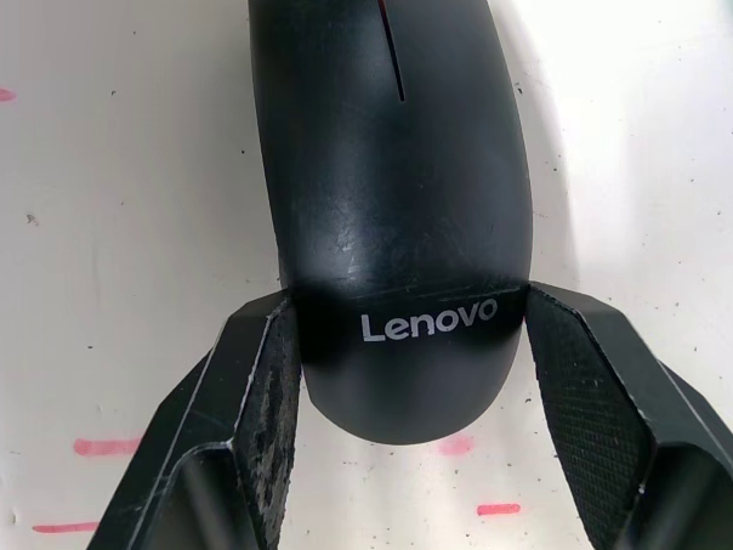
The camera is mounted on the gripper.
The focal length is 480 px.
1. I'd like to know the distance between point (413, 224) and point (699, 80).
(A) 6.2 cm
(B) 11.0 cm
(B) 11.0 cm
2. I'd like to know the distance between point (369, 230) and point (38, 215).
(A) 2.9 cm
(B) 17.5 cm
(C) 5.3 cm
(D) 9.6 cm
(D) 9.6 cm
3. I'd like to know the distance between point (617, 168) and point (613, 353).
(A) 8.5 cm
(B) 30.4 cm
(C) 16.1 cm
(A) 8.5 cm
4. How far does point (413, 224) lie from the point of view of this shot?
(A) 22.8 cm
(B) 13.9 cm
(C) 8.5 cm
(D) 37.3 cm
(C) 8.5 cm
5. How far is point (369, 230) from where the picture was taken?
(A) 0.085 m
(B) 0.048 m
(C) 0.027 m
(A) 0.085 m
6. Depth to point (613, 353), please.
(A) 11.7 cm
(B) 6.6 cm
(B) 6.6 cm
